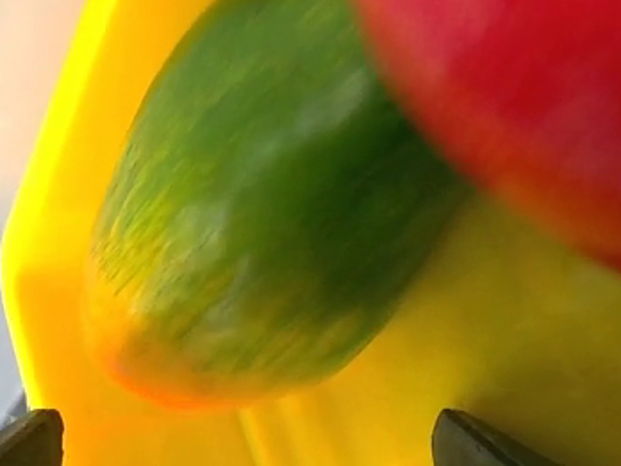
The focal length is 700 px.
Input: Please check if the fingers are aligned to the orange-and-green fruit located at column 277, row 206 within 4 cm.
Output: No.
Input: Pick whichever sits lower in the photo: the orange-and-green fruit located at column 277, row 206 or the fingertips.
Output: The fingertips.
